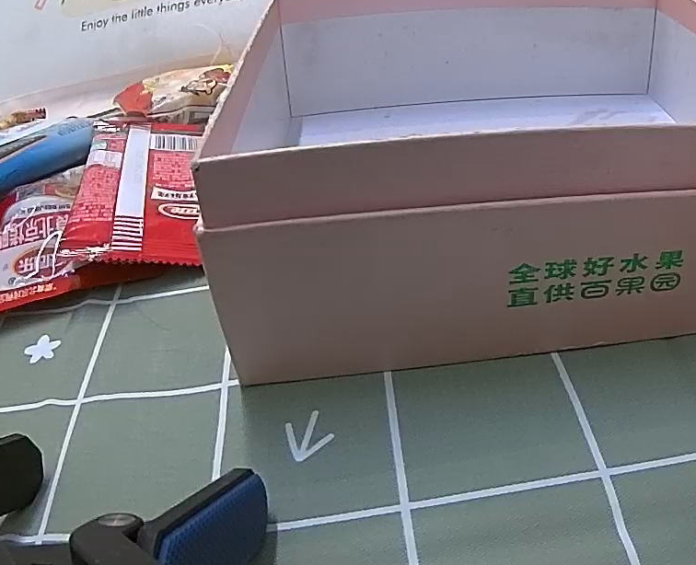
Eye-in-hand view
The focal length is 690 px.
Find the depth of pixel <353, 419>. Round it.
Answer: 18 cm
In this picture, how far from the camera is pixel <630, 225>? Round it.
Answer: 16 cm
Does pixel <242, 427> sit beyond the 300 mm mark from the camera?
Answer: no
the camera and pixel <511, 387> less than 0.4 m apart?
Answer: yes
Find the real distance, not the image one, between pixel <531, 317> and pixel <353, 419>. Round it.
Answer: 5 cm
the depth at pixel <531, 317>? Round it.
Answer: 18 cm
